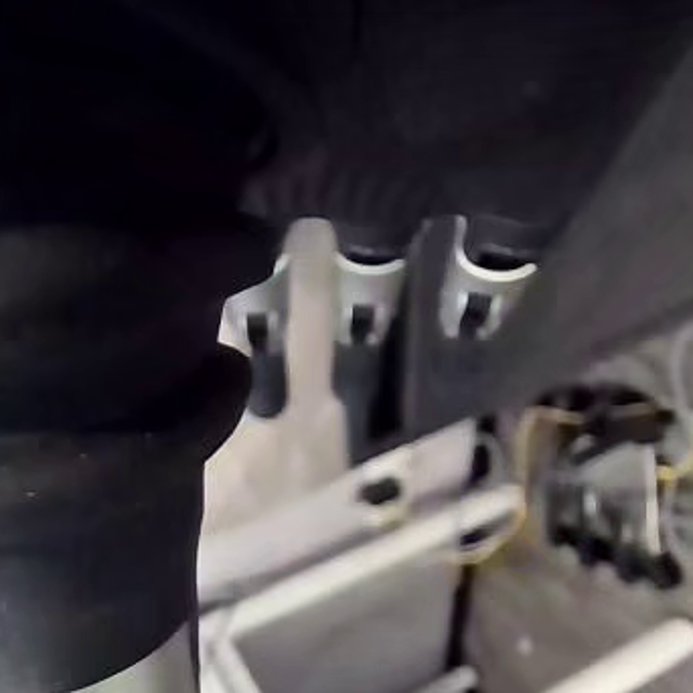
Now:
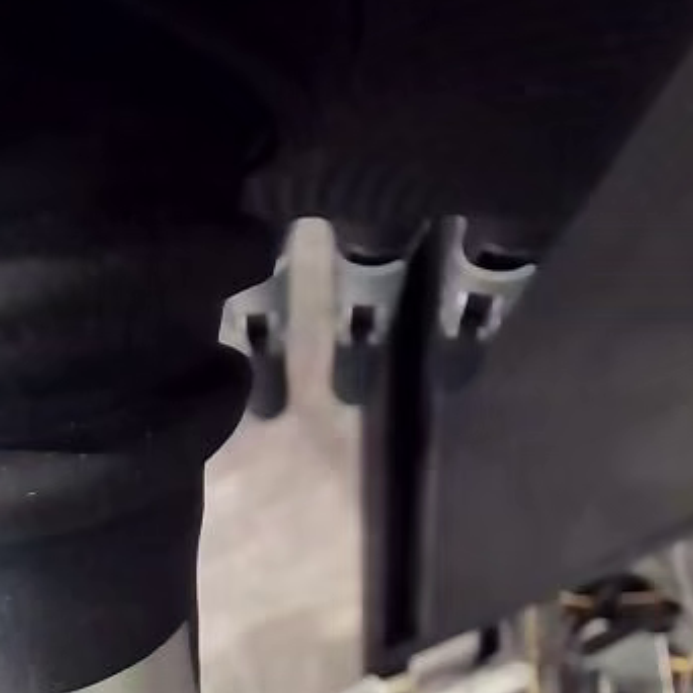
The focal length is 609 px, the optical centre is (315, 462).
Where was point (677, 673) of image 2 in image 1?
[662, 482]
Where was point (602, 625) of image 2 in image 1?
[591, 440]
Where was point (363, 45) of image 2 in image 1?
on the gripper
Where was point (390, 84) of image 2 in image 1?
on the gripper
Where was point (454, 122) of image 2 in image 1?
on the gripper
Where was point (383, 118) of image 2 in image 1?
on the gripper
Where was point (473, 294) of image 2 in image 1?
on the gripper
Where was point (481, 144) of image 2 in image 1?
on the gripper
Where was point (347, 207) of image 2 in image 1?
on the gripper
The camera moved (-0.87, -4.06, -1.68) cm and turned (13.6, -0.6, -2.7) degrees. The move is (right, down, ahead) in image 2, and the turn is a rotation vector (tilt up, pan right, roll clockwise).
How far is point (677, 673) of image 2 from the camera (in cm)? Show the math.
Same point in image 1: (662, 482)
Lens distortion: small
With the camera's turn undone = (662, 482) rotated by (-13.6, 0.6, 2.7) degrees = (680, 649)
Disparity in y = 649 − 673 = -24 px
Pixels from centre = 649 − 462 = 187 px
Depth = (focal length × move down − pixels from centre × move ahead) ÷ disparity = (609 × (-4.06) − 187 × (-1.68)) ÷ (-24) = (-2472.54 − (-314.16)) ÷ (-24) = -2158.38 ÷ (-24) = 89.9 cm
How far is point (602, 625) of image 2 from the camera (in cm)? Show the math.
Same point in image 1: (591, 440)
Lens distortion: small
With the camera's turn undone = (591, 440) rotated by (-13.6, 0.6, 2.7) degrees = (602, 600)
Disparity in y = 600 − 625 = -25 px
Pixels from centre = 600 − 462 = 138 px
Depth = (focal length × move down − pixels from centre × move ahead) ÷ disparity = (609 × (-4.06) − 138 × (-1.68)) ÷ (-25) = (-2472.54 − (-231.84)) ÷ (-25) = -2240.7 ÷ (-25) = 89.6 cm
